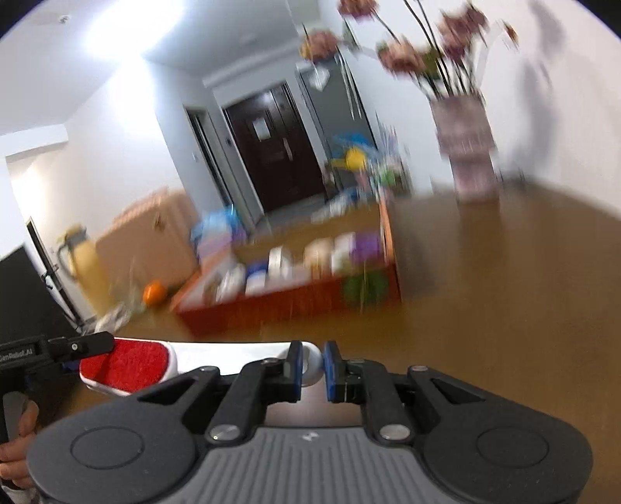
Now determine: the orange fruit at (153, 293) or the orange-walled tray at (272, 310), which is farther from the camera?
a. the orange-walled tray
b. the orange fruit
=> b. the orange fruit
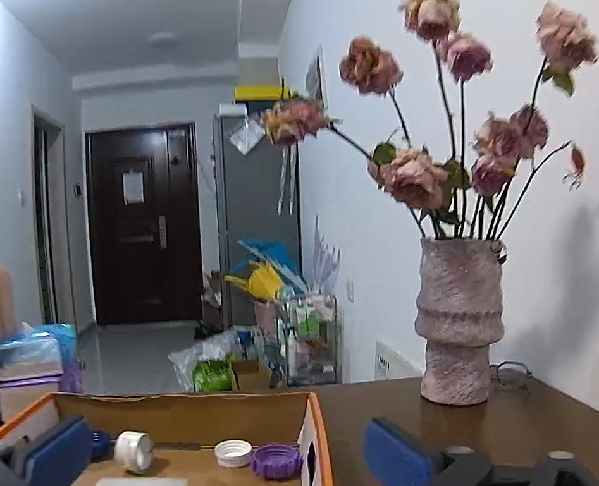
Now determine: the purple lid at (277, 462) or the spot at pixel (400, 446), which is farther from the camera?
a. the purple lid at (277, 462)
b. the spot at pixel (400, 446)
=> a. the purple lid at (277, 462)
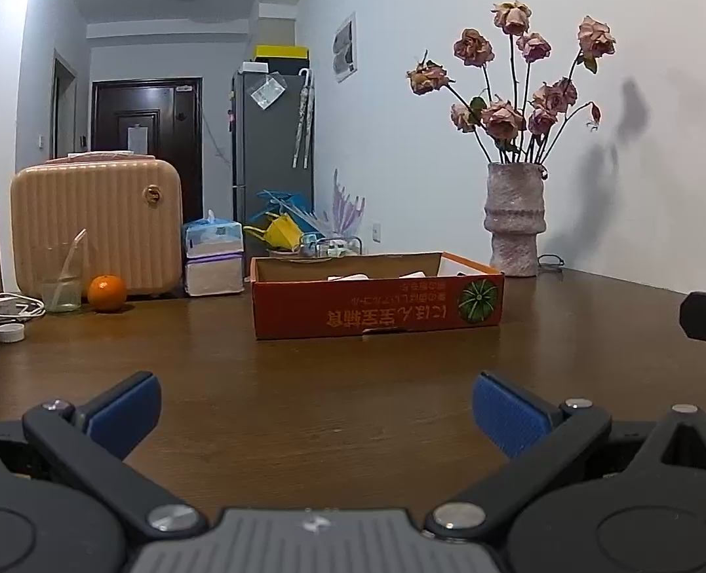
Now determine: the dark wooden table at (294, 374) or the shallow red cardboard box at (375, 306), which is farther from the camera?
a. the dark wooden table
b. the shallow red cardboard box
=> b. the shallow red cardboard box
